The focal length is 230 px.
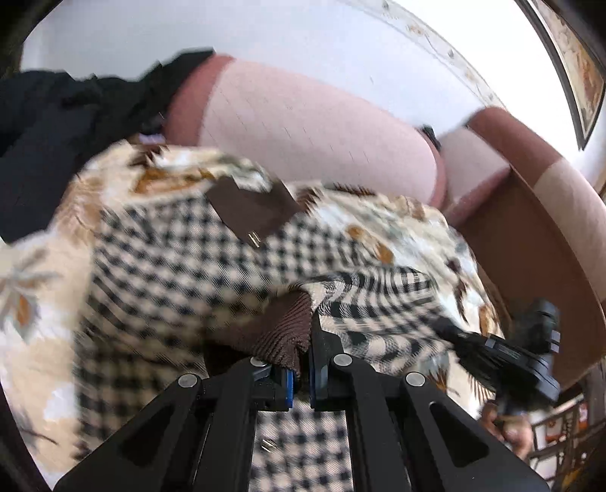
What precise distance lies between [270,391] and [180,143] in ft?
1.63

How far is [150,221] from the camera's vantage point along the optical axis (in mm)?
282

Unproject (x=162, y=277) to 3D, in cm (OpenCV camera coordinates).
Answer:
(-16.8, 2.8, 24.6)

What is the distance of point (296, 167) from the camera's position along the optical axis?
0.49m

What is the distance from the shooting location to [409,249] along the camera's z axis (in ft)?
1.60

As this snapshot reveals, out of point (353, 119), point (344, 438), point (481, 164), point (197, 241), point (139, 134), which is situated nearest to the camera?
point (344, 438)

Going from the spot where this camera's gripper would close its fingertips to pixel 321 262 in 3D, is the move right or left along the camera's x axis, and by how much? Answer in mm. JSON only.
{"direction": "right", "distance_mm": 32}

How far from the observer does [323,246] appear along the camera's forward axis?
0.39m

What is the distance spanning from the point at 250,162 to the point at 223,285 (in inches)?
11.55

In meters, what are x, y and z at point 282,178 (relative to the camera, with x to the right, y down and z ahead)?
(-0.042, -0.170, 0.507)

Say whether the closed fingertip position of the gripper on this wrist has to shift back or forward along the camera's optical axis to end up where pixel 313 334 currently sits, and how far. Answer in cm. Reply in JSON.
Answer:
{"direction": "back", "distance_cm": 2.7}

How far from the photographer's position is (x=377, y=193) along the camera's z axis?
0.57 meters

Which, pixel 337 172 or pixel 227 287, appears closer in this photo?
pixel 227 287

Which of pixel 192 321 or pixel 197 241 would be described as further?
pixel 197 241

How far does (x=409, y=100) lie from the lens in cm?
64.1

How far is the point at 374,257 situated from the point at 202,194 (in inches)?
12.34

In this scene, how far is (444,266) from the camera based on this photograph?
49.1 cm

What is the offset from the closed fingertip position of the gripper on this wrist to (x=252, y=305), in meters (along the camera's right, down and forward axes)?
(-0.059, 0.028, 0.145)

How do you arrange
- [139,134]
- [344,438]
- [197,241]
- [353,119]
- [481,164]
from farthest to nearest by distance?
[481,164], [353,119], [139,134], [197,241], [344,438]

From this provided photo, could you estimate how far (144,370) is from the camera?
166 mm

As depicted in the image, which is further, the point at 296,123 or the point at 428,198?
the point at 428,198

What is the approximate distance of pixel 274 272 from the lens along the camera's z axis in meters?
0.32

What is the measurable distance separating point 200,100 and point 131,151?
175mm

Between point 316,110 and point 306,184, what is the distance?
0.18 metres

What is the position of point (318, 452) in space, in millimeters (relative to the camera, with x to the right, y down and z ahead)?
(19, 220, 190)

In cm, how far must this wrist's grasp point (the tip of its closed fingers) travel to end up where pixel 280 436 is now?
16.6

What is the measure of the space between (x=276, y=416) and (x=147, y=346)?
0.15 meters
